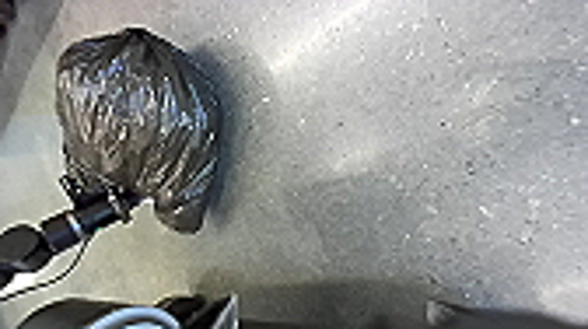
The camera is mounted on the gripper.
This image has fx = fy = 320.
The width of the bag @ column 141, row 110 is 22.8 cm.
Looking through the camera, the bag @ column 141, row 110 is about 45.4 cm away.
